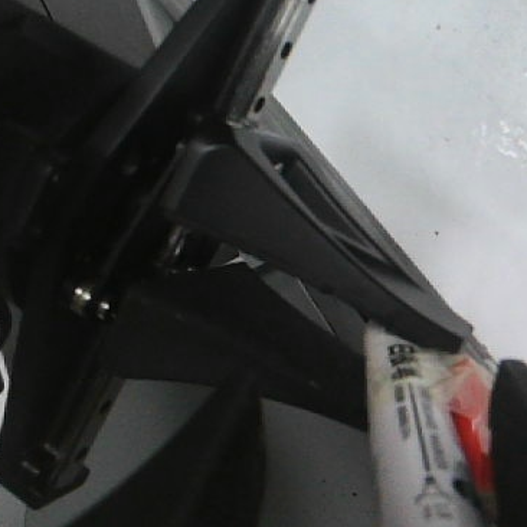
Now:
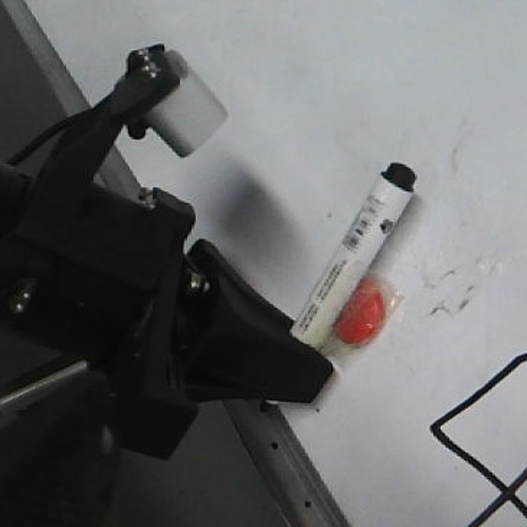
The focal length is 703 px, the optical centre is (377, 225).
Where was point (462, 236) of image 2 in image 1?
out of view
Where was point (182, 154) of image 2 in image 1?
moved
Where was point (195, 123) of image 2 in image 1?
moved
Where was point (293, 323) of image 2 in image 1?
moved
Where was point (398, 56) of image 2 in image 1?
out of view
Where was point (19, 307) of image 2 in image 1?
moved
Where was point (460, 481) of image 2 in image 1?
out of view
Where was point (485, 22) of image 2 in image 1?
out of view
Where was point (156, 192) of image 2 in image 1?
moved
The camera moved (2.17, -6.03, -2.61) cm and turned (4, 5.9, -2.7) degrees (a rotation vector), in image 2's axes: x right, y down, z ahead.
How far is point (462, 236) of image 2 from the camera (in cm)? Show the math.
Match in image 1: out of view, so can't triangulate
Estimated depth: about 29.7 cm
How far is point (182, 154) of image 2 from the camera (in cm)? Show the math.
Match in image 1: it moved, so can't triangulate
Estimated depth: about 25.5 cm
